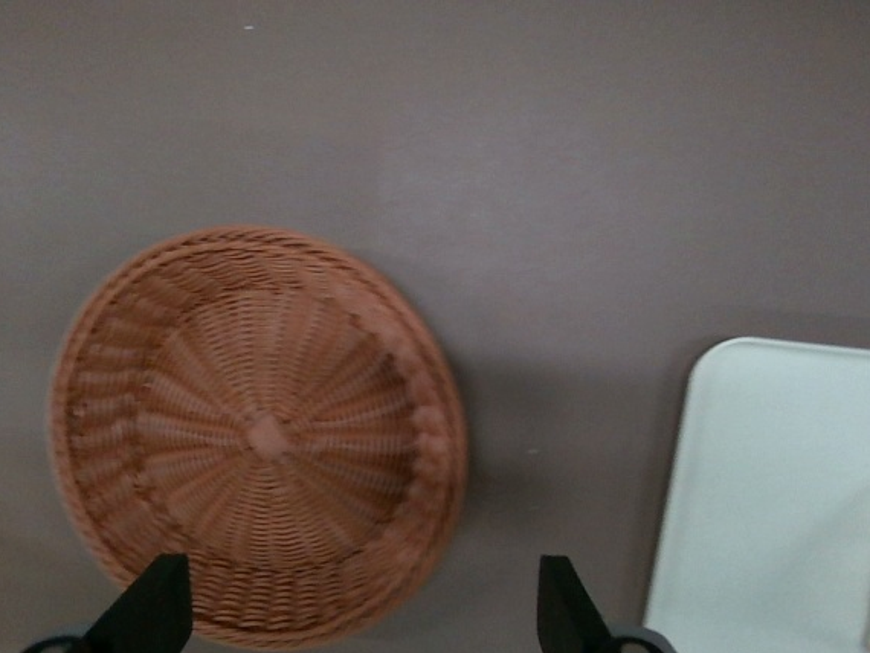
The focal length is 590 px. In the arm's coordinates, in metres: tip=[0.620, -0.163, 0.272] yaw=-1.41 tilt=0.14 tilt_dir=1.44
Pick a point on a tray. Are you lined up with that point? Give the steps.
Tray: at (774, 504)
Spot straight below the gripper: (438, 413)
Gap right in the image ≈ 0.231 m
Gap up in the image ≈ -0.071 m
Image right, in the arm's axes = (cos(yaw), sin(yaw)) = (cos(-1.41), sin(-1.41)) = (0.160, -0.987)
Image up, in the arm's axes = (-sin(yaw), cos(yaw)) = (0.987, 0.160)
Move = gap right × image right + gap up × image up = 0.231 × (0.160, -0.987) + (-0.071) × (0.987, 0.160) = (-0.033, -0.239) m
New position = tip + move = (0.620, -0.163) + (-0.033, -0.239) = (0.587, -0.402) m
Distance to move = √((-0.033)² + (-0.239)²) = 0.241 m
Lined up (within 0.02 m)? 0.241 ≥ 0.02, so no
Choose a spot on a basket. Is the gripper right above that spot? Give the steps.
Basket: at (260, 434)
Spot straight below the gripper: (438, 413)
Gap right in the image ≈ -0.136 m
Gap up in the image ≈ -0.025 m
Image right, in the arm's axes = (cos(yaw), sin(yaw)) = (cos(-1.41), sin(-1.41)) = (0.160, -0.987)
Image up, in the arm's axes = (-sin(yaw), cos(yaw)) = (0.987, 0.160)
Move = gap right × image right + gap up × image up = -0.136 × (0.160, -0.987) + (-0.025) × (0.987, 0.160) = (-0.046, 0.130) m
New position = tip + move = (0.620, -0.163) + (-0.046, 0.130) = (0.574, -0.033) m
Distance to move = √((-0.046)² + 0.130²) = 0.138 m
Lined up (within 0.02 m)? 0.138 ≥ 0.02, so no
